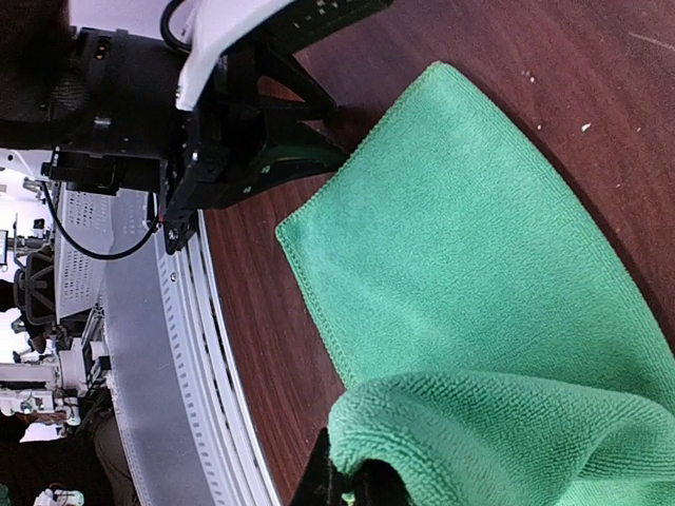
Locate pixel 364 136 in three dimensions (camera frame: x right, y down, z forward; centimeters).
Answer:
(1.3, -6.7, 20.2)

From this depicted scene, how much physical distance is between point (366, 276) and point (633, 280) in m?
0.13

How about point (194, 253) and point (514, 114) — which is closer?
point (514, 114)

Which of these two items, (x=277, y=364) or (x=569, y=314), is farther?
(x=277, y=364)

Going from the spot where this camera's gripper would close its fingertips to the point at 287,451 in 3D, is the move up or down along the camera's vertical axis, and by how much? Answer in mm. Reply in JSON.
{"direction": "down", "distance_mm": 94}

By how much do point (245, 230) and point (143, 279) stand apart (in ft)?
0.87

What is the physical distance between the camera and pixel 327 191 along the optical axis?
0.687 feet

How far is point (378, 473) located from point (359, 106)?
0.19m

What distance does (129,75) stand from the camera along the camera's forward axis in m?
0.11

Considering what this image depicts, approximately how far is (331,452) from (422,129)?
150 millimetres

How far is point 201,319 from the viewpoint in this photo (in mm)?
321

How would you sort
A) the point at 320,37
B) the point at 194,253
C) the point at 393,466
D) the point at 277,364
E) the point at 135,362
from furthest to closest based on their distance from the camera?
the point at 135,362, the point at 194,253, the point at 277,364, the point at 320,37, the point at 393,466

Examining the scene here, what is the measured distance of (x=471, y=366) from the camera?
0.15 m

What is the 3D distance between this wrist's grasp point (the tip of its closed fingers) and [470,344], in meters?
0.08

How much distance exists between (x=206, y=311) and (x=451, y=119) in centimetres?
26.8

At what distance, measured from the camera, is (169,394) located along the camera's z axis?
14.78 inches

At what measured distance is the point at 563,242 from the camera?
0.12 metres

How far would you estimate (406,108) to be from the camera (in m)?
0.17

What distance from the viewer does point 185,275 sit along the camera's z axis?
1.147ft

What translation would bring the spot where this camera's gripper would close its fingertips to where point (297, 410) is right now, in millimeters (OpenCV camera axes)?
(-32, 55, 136)

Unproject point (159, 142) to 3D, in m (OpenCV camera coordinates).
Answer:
(-0.079, -0.047, 0.136)

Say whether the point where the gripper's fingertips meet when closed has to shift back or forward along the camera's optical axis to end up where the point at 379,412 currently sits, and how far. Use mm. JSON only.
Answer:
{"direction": "back", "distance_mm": 21}

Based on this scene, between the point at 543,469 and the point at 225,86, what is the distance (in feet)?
0.56

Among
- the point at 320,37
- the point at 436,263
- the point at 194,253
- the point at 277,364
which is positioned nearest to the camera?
the point at 320,37

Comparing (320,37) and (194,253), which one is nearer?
(320,37)

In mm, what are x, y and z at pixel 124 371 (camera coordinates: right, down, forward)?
(-380, 211, 521)

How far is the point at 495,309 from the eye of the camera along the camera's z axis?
0.14m
